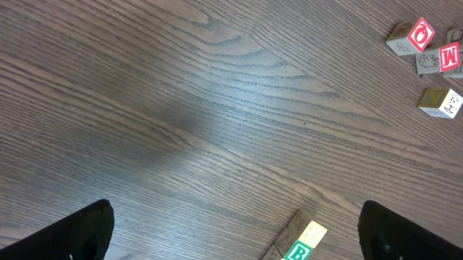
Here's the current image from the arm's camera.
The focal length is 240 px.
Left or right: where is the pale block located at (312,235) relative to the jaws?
I'm going with right.
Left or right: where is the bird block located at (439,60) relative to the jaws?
I'm going with right.
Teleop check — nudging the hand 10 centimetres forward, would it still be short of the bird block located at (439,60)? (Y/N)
Y
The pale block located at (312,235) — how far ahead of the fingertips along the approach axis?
Approximately 13.5 centimetres.
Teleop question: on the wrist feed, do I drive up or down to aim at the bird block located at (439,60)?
Up, in the image.
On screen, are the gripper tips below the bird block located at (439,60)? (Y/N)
Y.
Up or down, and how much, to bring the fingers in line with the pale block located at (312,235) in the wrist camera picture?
I'd say 17.5 centimetres down.
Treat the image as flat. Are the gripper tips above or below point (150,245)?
The gripper tips appear above point (150,245) in the image.
